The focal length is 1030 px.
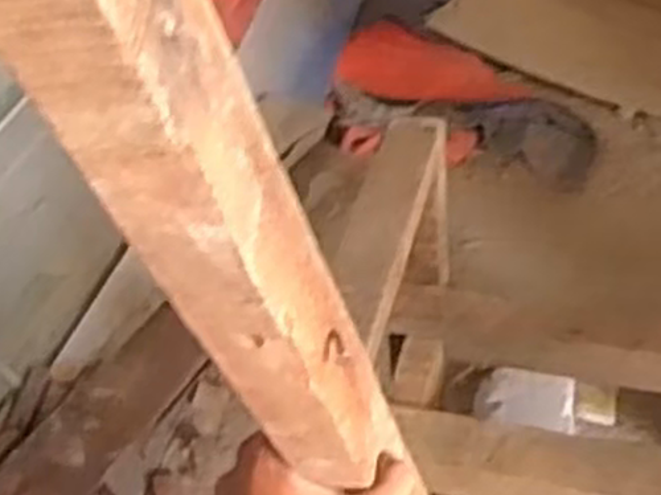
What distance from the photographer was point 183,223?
343mm

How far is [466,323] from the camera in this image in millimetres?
1042

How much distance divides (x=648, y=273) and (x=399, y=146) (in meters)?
0.902

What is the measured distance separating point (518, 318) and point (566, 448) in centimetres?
17.5

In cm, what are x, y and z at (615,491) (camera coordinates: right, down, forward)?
(21.7, 18.6, 87.5)

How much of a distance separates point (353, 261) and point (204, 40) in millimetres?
490

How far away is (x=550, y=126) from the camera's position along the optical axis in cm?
204.1

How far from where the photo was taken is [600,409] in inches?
56.69

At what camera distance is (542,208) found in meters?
1.869

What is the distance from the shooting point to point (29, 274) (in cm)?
155.3

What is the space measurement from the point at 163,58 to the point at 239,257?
93 mm

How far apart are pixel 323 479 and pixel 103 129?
0.316 m

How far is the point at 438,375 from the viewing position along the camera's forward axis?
3.260 feet

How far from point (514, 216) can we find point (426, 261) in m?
0.845

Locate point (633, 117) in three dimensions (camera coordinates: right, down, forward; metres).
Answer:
(0.576, -0.255, 2.081)

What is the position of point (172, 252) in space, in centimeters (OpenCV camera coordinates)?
(-5.5, 0.2, 36.1)

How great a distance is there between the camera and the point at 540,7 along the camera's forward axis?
2396 mm

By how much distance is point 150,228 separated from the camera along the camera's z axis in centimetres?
34.7
